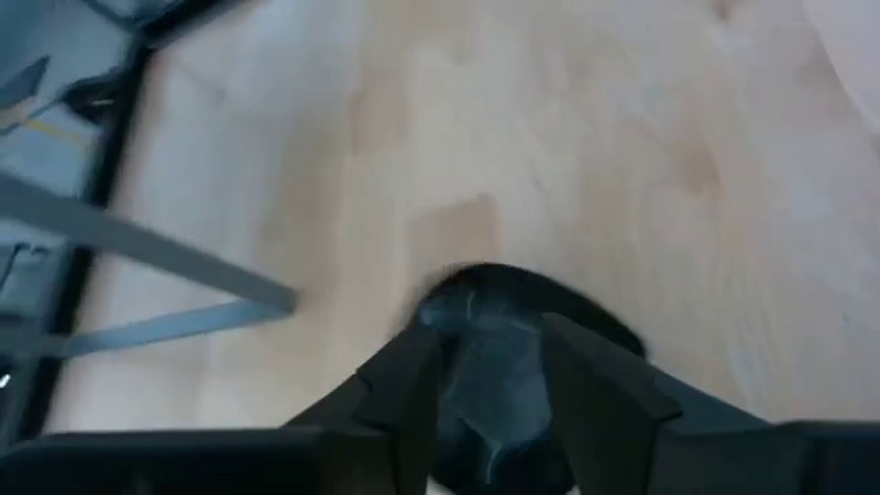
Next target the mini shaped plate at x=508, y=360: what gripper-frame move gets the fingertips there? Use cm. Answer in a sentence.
The move is 1.3 centimeters right, 3.6 centimeters down and 4.0 centimeters forward.
